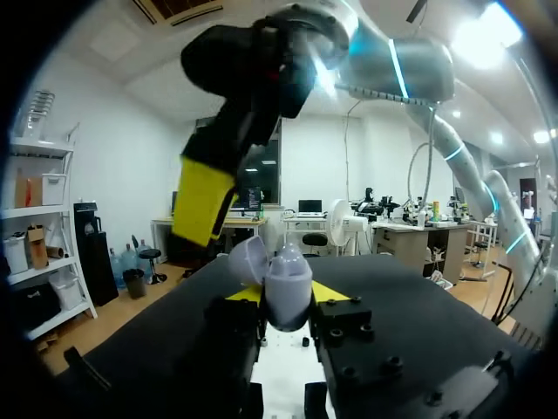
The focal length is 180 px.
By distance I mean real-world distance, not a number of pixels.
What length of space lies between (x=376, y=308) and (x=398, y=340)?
10.7cm

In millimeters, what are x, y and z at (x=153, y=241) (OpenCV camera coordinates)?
(-1968, 410, 2149)

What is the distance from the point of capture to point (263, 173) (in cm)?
295.9

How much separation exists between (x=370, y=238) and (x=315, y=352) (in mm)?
2210

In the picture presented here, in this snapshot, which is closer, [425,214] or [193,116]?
[425,214]

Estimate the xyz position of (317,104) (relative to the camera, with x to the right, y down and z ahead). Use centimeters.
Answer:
(47.7, -169.4, 246.7)

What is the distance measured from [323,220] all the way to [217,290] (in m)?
1.841

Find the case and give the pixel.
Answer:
(287, 281)

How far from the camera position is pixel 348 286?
41.2cm

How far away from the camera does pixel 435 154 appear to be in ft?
7.532

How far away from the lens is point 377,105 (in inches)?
91.74

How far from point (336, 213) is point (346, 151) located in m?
1.925

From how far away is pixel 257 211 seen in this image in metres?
2.481

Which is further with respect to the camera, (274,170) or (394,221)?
(274,170)

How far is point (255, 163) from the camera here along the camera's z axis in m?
2.966

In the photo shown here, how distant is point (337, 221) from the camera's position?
47.27 inches

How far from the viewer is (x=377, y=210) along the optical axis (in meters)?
1.624

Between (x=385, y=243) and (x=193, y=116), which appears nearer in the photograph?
(x=385, y=243)
